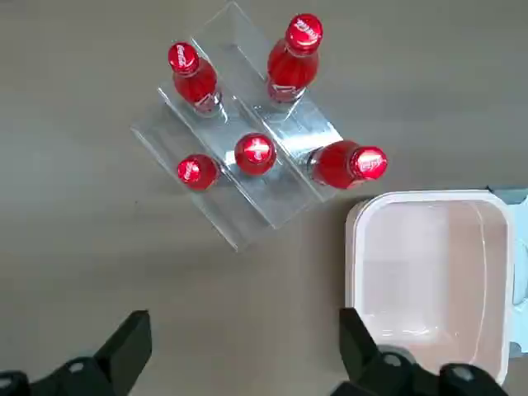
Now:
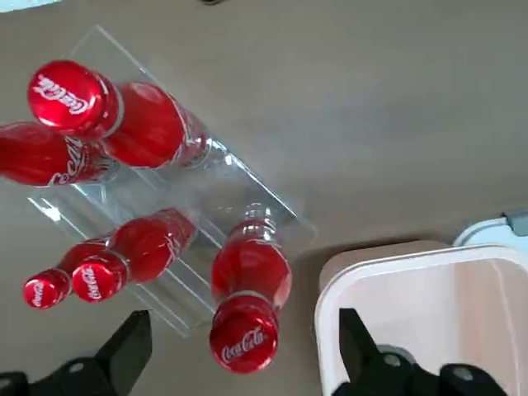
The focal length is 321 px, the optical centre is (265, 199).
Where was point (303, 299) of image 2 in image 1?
[332, 235]
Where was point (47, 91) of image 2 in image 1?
[300, 27]
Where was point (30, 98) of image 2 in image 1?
[290, 29]
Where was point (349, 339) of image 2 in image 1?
on the gripper
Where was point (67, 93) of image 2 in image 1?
[309, 29]
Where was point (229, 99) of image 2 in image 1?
hidden
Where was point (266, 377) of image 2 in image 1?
[296, 295]
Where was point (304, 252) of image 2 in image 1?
[337, 198]
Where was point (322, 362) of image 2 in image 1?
[356, 262]
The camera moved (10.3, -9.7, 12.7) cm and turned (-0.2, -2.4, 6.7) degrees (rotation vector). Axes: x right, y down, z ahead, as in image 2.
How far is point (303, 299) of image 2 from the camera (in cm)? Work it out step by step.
Match in image 1: (332, 235)
Lens distortion: small
Without the rotation = (332, 235) rotated by (0.2, 2.4, -6.7) degrees = (350, 225)
Parallax in y = 225 - 299 = -74 px
Pixels from centre = 225 - 199 = 26 px
Depth = (focal length × move down - pixels from centre × move ahead) / parallax = (321 × (-9.7) - 26 × 12.7) / (-74) = (-3113.7 - 330.2) / (-74) = -3443.9 / (-74) = 46.5 cm
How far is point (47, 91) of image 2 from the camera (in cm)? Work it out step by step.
Match in image 1: (300, 27)
Lens distortion: small
Without the rotation = (300, 27) rotated by (0.2, 2.4, -6.7) degrees = (293, 21)
Parallax in x = 293 - 47 = 246 px
Pixels from centre = 293 - 265 = 28 px
Depth = (focal length × move right - pixels from centre × move ahead) / parallax = (321 × 10.3 - 28 × 12.7) / 246 = (3306.3 - 355.6) / 246 = 2950.7 / 246 = 12.0 cm
